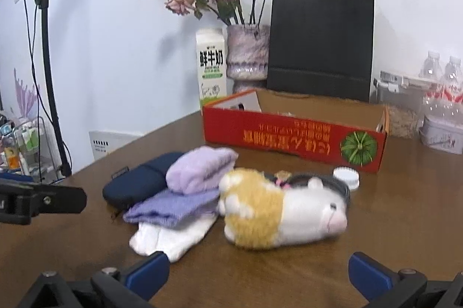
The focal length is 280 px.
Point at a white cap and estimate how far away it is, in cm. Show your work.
Position in the image: (348, 175)
Endpoints: (337, 167), (359, 185)
Apparent span = √((359 - 337)² + (185 - 167)²) = 28 px
Physical span ≈ 4.0 cm
Depth = focal length × physical span / apparent span = 280 × 4.0 / 28 = 40.0 cm
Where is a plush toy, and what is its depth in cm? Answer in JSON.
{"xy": [263, 215], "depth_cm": 23.2}
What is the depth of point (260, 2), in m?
0.647
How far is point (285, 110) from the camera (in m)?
0.652
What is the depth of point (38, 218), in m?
0.289
